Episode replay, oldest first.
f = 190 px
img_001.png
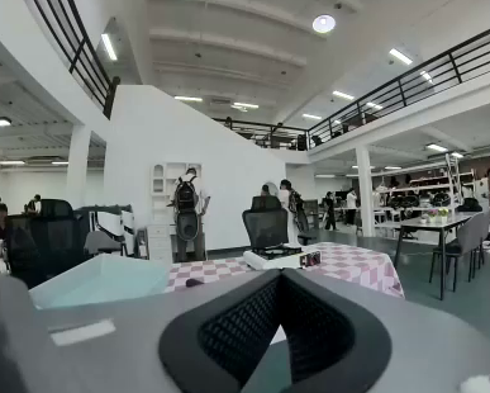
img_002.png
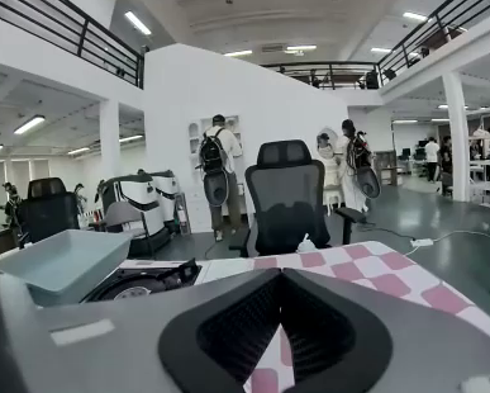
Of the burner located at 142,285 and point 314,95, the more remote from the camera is point 314,95.
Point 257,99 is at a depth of 3.18 m.
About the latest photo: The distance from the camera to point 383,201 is 3.39 m.
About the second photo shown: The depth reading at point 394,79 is 3.09 m.
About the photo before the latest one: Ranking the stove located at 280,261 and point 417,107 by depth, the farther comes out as point 417,107.
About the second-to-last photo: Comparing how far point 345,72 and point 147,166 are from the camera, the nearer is point 147,166.
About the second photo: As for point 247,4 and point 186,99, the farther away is point 247,4.
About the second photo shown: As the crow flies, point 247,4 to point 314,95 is 4.57 m.
